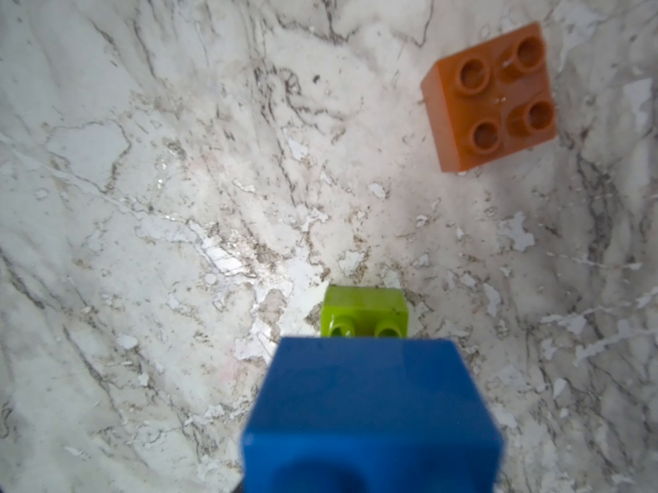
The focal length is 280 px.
distance camera point (639, 137)
[A] 94 millimeters
[B] 154 millimeters
[A] 94 millimeters
distance camera point (307, 414)
[A] 26 millimeters
[B] 53 millimeters
[B] 53 millimeters
distance camera point (78, 396)
[A] 142 millimeters
[B] 279 millimeters
[C] 550 millimeters
[D] 72 millimeters
[A] 142 millimeters
distance camera point (459, 205)
[A] 58 millimeters
[B] 106 millimeters
[C] 193 millimeters
[D] 31 millimeters
[B] 106 millimeters
